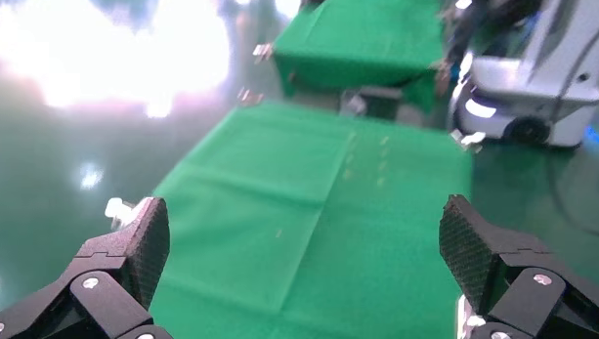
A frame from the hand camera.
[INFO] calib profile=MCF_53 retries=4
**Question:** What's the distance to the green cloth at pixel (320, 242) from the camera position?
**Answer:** 0.75 m

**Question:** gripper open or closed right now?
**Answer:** It's open, with a wide gap between the two fingers.

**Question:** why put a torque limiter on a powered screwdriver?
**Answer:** It stops the driver from overtightening and stripping the screw or damaging the part.

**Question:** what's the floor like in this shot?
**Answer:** It's a smooth, shiny floor with bright light reflecting off it.

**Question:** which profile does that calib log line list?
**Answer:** MCF_53

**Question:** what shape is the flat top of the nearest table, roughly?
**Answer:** It's roughly rectangular, with straight edges.

